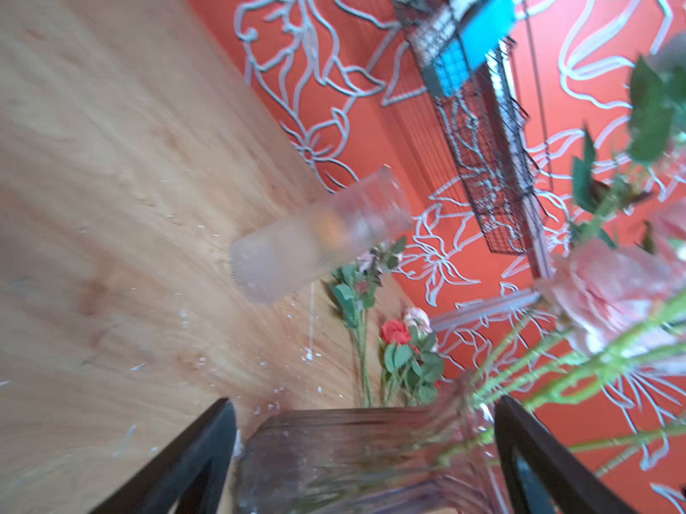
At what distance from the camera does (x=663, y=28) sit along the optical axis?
42.5 cm

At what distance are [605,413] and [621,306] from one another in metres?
0.731

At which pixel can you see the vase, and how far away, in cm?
(359, 458), 21.9 cm

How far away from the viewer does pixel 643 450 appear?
0.569m

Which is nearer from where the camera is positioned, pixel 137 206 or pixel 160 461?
pixel 160 461

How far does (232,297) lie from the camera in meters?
0.328

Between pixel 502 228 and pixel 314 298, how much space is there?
54.1 cm

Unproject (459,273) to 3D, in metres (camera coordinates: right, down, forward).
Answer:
(0.353, 0.044, 0.848)

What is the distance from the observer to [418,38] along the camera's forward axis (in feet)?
1.176

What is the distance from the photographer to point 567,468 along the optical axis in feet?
0.204

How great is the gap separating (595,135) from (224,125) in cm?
69.8

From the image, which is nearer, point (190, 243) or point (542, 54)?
point (190, 243)

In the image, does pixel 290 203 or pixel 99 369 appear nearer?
pixel 99 369

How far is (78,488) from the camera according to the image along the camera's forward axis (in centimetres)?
18.7

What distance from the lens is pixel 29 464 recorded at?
6.88 inches

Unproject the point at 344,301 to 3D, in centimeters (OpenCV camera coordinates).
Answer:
(0.4, 6.9, 49.4)

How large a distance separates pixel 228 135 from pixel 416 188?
418 millimetres

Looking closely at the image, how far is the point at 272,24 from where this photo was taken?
1.564 ft
